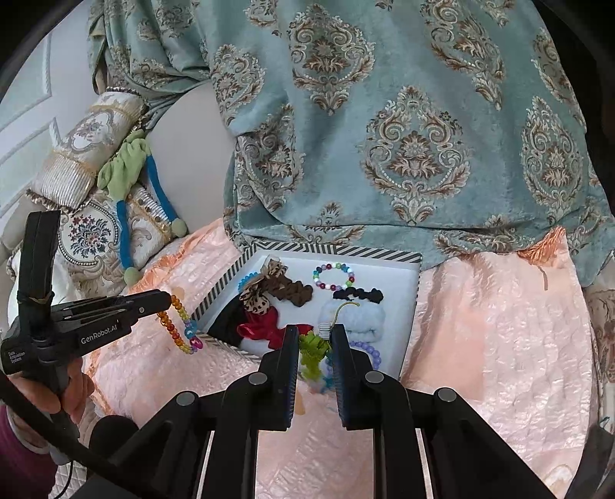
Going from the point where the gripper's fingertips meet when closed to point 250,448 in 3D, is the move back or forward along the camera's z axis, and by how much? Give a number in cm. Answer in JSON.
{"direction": "back", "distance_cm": 8.3}

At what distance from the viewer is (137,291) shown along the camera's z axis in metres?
0.537

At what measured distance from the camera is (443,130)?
1.025ft

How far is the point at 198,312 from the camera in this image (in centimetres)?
36.9

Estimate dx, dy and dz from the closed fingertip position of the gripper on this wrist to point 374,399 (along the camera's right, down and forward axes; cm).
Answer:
(2.0, 0.6, -6.0)

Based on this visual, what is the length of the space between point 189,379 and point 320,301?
0.239 m

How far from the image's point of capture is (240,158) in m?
0.500

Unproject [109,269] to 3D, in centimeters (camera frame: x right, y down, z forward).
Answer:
(-66.7, -1.0, 57.9)

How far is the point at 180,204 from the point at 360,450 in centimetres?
92.4

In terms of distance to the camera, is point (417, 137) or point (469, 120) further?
point (417, 137)

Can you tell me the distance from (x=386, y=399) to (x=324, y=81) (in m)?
0.492

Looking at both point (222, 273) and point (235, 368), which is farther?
point (222, 273)

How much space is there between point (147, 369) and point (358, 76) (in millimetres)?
671

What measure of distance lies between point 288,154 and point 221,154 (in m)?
0.233

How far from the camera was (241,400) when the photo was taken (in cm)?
6.5

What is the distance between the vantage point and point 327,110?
38.5cm

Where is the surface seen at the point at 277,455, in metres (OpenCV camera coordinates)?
(-0.035, 0.198, 0.198)

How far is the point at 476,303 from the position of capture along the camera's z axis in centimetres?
27.6

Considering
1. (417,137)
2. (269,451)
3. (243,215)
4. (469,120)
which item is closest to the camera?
(269,451)

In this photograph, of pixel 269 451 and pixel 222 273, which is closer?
pixel 269 451

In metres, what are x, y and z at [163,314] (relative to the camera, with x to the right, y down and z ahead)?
(-0.147, 0.042, 0.202)

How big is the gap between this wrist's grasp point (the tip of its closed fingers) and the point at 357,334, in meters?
0.166

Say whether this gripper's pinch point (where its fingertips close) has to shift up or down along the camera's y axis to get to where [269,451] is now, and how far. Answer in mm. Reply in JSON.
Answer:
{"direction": "down", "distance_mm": 161}

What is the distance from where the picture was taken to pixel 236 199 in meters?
0.562

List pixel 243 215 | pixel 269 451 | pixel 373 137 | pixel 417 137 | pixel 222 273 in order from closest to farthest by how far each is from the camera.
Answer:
pixel 269 451 < pixel 417 137 < pixel 373 137 < pixel 222 273 < pixel 243 215

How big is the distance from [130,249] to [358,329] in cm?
80.2

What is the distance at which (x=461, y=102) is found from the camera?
252 mm
